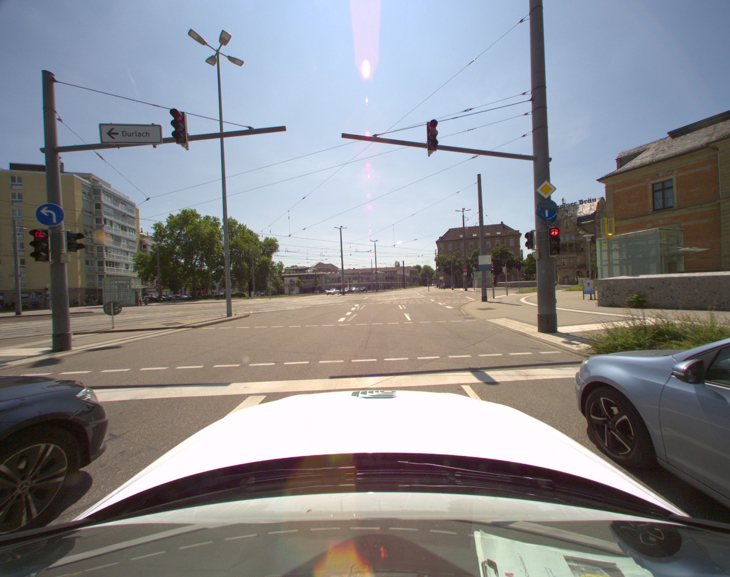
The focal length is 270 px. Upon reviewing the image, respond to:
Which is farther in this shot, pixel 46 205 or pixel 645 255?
pixel 645 255

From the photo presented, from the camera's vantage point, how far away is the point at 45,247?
46.2 metres

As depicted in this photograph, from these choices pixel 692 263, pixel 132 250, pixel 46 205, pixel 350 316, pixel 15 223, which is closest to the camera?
pixel 46 205

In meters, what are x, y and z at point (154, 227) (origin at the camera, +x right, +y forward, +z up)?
(-46.44, 58.71, 12.64)

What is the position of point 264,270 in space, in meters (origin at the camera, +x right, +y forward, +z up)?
(-28.05, 72.36, 4.16)

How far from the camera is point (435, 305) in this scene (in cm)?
2074

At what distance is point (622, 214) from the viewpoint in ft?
84.2

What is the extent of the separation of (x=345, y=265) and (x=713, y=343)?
55.3 m

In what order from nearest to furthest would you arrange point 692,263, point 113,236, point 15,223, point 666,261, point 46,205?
1. point 46,205
2. point 666,261
3. point 692,263
4. point 15,223
5. point 113,236

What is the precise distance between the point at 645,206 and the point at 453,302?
19432 mm

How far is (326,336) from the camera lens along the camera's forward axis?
8714 mm

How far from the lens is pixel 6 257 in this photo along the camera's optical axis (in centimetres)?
4480

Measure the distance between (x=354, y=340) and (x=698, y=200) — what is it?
30.8 meters

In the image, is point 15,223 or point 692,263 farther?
point 15,223

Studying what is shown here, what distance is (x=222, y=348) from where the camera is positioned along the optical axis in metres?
7.26

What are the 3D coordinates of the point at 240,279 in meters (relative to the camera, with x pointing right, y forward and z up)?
(-31.35, 65.97, 1.81)

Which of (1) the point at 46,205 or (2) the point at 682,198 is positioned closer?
(1) the point at 46,205

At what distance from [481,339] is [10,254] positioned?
7293 cm

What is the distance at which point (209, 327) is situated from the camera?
11.4 meters

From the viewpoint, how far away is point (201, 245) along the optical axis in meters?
55.5

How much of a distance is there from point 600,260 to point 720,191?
10.5 m

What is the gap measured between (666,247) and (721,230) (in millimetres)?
8361

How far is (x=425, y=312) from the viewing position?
16.2 meters
